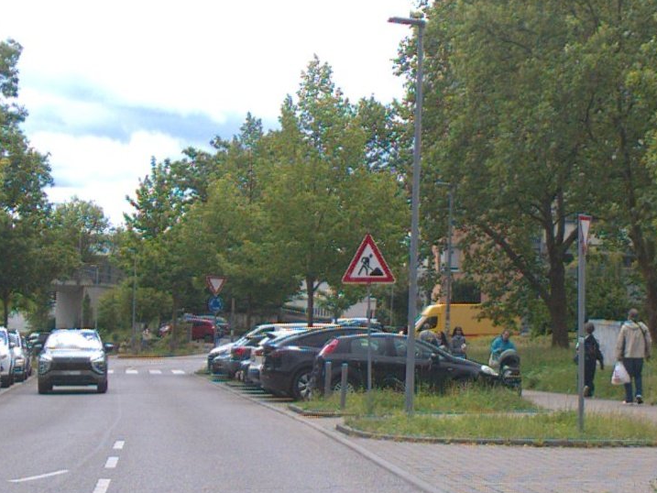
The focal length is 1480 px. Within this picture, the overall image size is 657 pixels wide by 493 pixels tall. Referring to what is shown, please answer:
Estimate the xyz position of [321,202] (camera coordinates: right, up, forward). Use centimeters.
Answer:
(-22, 123, 4386)

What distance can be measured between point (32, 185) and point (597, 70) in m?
23.6

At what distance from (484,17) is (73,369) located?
2080cm

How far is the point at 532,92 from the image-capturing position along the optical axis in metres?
52.2

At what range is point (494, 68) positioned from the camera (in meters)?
53.2

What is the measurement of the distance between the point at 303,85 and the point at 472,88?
10.7 metres

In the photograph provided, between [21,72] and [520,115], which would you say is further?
[21,72]

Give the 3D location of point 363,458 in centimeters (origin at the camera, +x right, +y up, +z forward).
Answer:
(42, -243, 1777)

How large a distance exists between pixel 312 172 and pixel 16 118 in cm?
2774

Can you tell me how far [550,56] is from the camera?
162ft

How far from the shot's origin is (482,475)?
15.3 metres

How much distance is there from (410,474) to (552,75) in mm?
34581

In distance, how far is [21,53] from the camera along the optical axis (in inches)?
2749

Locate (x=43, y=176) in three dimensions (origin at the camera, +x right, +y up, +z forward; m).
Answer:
(-11.41, 2.68, 59.12)

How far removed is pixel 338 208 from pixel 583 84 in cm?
980

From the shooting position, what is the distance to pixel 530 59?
5519 cm

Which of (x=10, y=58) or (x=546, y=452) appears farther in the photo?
(x=10, y=58)

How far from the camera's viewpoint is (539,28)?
52393 millimetres

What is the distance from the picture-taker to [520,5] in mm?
56625

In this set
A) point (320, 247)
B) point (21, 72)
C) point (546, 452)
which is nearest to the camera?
point (546, 452)

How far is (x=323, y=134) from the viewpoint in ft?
146

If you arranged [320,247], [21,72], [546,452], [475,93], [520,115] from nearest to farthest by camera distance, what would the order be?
[546,452] → [320,247] → [520,115] → [475,93] → [21,72]

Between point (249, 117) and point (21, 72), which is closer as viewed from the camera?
point (249, 117)
